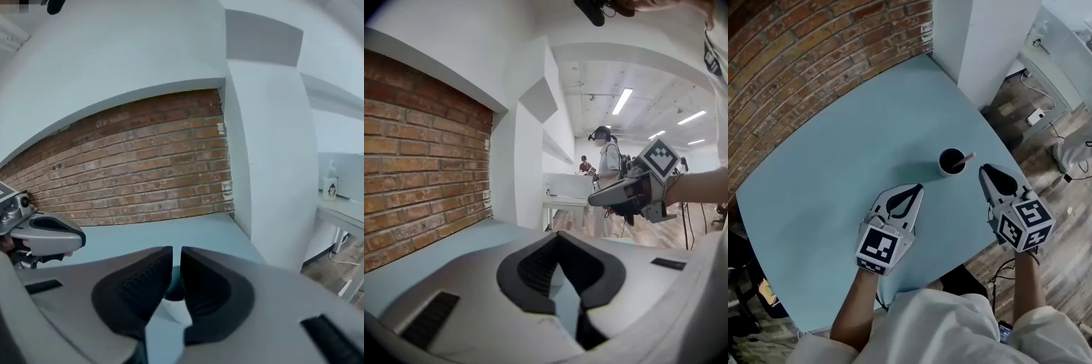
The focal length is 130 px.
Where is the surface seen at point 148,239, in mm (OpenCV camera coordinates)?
(-149, 261, 533)

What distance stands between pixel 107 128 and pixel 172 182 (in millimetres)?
471

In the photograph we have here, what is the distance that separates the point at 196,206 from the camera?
2.215ft

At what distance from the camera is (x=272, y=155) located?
442 mm

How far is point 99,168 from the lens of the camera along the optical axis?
0.646 metres

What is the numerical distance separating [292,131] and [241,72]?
32.5 cm

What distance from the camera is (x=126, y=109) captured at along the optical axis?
1.946 ft

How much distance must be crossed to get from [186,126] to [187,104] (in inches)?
4.62

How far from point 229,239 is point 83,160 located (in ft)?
2.861

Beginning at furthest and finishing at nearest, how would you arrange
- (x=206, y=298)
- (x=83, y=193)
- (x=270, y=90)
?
(x=83, y=193) → (x=270, y=90) → (x=206, y=298)

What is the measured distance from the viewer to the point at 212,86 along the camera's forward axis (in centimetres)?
52.5

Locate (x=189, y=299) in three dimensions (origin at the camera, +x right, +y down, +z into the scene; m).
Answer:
(0.007, 0.092, 0.078)

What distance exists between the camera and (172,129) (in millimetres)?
614

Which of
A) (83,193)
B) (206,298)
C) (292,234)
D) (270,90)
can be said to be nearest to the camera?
(206,298)

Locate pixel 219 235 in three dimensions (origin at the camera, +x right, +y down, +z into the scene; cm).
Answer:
(15.4, 21.9, 48.8)

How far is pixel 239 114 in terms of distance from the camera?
444 mm

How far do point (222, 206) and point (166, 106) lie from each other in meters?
0.607

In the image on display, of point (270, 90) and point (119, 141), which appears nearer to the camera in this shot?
point (270, 90)

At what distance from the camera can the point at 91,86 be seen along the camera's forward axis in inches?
17.42

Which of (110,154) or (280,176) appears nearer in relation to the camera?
(280,176)

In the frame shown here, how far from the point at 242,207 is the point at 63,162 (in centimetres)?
108.9

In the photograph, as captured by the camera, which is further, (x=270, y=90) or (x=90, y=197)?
(x=90, y=197)

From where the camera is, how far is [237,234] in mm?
467
